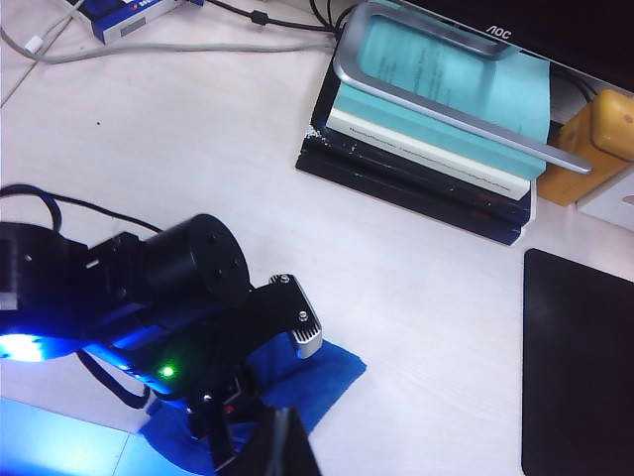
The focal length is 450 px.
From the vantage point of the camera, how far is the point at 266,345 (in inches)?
16.84

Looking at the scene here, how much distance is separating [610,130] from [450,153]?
192 millimetres

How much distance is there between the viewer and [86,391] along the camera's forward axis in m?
0.395

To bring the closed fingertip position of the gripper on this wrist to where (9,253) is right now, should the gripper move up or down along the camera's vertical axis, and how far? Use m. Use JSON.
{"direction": "up", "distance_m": 0.029}

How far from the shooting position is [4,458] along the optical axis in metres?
0.973

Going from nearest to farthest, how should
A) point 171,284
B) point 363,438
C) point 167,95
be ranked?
point 171,284
point 363,438
point 167,95

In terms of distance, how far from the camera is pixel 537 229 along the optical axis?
60.9 cm

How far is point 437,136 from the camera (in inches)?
20.34

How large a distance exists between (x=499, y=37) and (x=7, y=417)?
1.216m

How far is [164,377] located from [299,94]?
425 mm

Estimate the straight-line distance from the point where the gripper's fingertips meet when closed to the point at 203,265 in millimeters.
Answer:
166

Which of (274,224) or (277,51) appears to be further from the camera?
(277,51)

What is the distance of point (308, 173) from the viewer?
55.6 centimetres

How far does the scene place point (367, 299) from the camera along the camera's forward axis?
0.500 metres

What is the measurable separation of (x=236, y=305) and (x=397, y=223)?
0.327 metres

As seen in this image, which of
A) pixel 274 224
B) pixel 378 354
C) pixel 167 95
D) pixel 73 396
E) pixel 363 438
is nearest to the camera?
pixel 73 396

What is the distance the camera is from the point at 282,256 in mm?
498

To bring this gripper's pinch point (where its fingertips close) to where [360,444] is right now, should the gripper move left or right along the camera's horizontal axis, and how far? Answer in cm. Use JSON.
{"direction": "right", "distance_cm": 4.5}

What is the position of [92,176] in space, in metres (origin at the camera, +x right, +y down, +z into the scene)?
(-0.246, -0.065, 0.484)

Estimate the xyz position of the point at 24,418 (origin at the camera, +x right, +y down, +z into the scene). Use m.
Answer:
(-0.678, 0.414, 1.022)

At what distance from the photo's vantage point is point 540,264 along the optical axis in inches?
22.90

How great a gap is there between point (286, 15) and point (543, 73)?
367mm

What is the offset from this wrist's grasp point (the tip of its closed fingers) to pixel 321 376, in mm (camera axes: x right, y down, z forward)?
(8, 96, 335)

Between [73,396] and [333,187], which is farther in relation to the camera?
[333,187]

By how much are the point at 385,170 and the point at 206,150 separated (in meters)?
0.214

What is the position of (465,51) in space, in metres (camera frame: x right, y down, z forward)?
(0.181, -0.236, 0.576)

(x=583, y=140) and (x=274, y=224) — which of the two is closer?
(x=274, y=224)
